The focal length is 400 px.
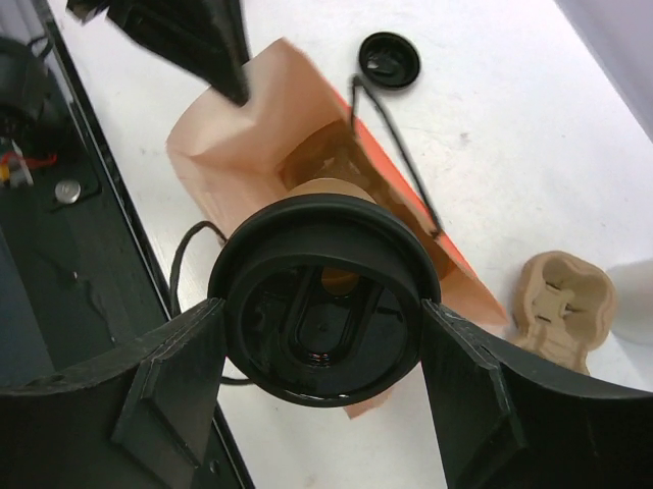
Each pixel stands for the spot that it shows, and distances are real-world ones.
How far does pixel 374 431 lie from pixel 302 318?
0.381 metres

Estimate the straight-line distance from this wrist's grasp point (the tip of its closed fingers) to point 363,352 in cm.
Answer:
2.7

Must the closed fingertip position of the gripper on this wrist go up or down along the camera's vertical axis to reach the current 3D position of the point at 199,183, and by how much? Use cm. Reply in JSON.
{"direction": "up", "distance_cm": 6.5}

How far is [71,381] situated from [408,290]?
92 millimetres

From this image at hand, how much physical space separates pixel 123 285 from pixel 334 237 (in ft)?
1.395

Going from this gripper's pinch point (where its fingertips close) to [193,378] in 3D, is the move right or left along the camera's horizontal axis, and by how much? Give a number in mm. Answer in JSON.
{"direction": "left", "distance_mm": 33}

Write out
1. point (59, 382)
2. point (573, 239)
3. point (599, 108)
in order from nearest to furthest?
1. point (59, 382)
2. point (573, 239)
3. point (599, 108)

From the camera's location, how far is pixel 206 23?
216mm

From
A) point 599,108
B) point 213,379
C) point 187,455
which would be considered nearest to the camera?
point 187,455

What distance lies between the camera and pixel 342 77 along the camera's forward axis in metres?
0.563

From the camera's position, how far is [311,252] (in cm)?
12.4

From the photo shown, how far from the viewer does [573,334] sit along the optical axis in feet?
1.527

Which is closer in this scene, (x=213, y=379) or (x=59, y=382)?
(x=59, y=382)

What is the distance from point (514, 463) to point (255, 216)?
0.332 ft

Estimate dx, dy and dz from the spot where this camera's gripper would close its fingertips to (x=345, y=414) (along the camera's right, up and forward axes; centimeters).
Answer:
(2.7, -17.9, 31.4)

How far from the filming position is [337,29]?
580 mm

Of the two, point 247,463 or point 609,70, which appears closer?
point 247,463

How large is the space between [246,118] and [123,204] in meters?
0.287

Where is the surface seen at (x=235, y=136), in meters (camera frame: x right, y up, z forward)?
(-0.067, 0.080, 0.299)

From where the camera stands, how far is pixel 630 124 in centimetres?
58.5

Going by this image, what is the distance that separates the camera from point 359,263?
0.404 ft

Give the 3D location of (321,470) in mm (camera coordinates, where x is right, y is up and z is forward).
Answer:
(-3, -256, 448)

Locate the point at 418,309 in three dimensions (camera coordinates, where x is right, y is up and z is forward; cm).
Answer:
(3.1, -2.2, 13.2)

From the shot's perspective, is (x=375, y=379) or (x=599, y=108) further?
(x=599, y=108)

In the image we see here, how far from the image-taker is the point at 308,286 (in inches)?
5.22

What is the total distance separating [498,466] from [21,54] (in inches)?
20.69

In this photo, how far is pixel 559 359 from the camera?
17.22 inches
